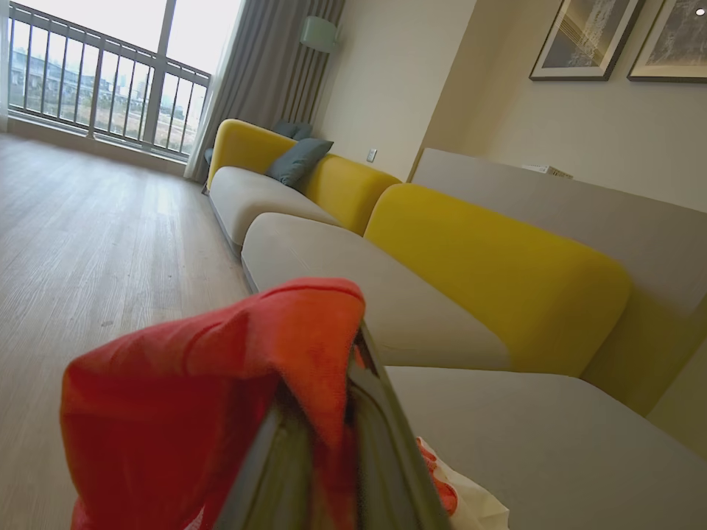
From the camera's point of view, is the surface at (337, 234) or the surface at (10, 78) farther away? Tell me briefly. The surface at (10, 78).
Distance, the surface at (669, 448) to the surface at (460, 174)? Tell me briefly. ~1.32 metres
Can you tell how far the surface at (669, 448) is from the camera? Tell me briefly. I'd estimate 0.75 metres.
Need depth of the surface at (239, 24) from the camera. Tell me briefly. Maybe 3.11 metres.
